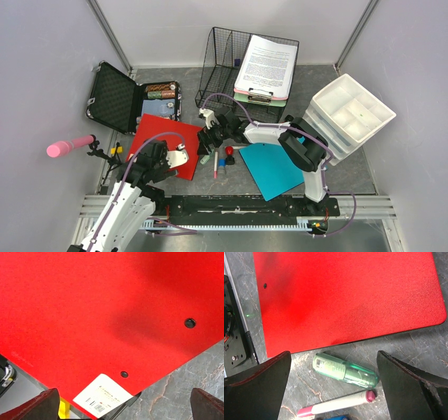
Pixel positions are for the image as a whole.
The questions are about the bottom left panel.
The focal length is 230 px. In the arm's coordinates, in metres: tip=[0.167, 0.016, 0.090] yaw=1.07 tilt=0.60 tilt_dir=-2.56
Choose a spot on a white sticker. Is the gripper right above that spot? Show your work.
White sticker: pixel (102, 395)
Where the gripper would land: (159, 351)
Gap right in the image ≈ -0.063 m
Gap up in the image ≈ -0.077 m
Image right, in the arm's axes = (cos(yaw), sin(yaw)) = (cos(1.07), sin(1.07)) = (0.480, 0.877)
Image up, in the arm's axes = (-sin(yaw), cos(yaw)) = (-0.877, 0.480)
Move = gap right × image right + gap up × image up = -0.063 × (0.480, 0.877) + (-0.077) × (-0.877, 0.480) = (0.037, -0.092) m
Goal = tip + move = (0.167, 0.016) + (0.037, -0.092) = (0.204, -0.076) m
Length of the move = √(0.037² + (-0.092)²) = 0.099 m
Lined up (within 0.02 m)? 0.099 ≥ 0.02, so no
